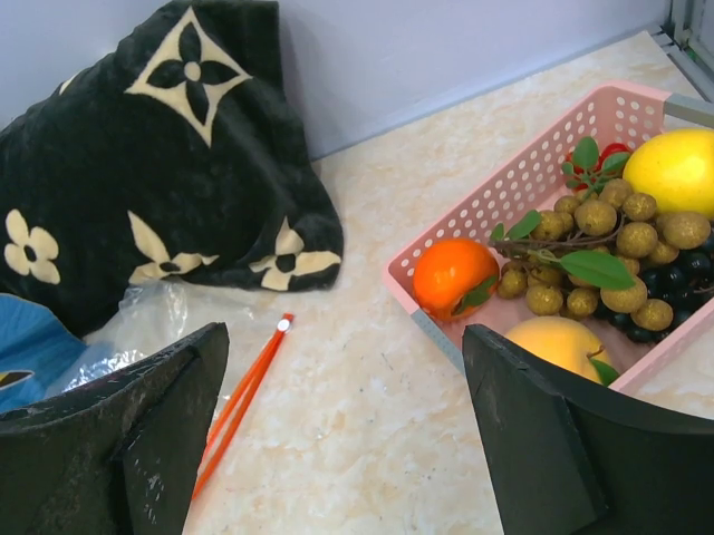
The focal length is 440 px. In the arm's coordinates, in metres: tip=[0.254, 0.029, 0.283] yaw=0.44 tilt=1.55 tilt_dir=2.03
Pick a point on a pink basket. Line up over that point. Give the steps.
Pink basket: at (623, 112)
Where the gripper would land: (502, 490)
Offset right in the picture ≈ 0.190 m
Offset up in the picture ≈ 0.304 m
Picture right, in the arm's axes = (cos(yaw), sin(yaw)) = (cos(0.44), sin(0.44)) = (0.905, 0.426)
Picture up, in the arm's axes = (-sin(yaw), cos(yaw)) = (-0.426, 0.905)
Move = offset right × picture right + offset up × picture up = 0.190 × (0.905, 0.426) + 0.304 × (-0.426, 0.905) = (0.042, 0.356) m
Target = tip + move = (0.254, 0.029) + (0.042, 0.356) = (0.296, 0.385) m
Length of the move = √(0.042² + 0.356²) = 0.358 m
Lined up before moving (within 0.02 m)? 0.358 ≥ 0.02, so no
